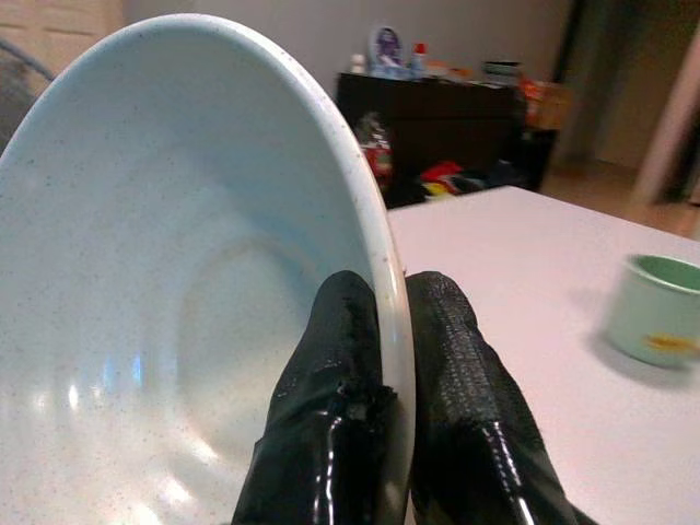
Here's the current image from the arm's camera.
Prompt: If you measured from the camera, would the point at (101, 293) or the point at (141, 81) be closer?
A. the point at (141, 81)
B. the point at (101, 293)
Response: A.

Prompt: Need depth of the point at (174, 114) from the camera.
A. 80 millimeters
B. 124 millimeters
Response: B.

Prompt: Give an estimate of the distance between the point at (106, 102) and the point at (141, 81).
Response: 17 millimeters

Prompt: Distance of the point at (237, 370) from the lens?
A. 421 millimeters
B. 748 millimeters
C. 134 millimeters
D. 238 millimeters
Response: C.

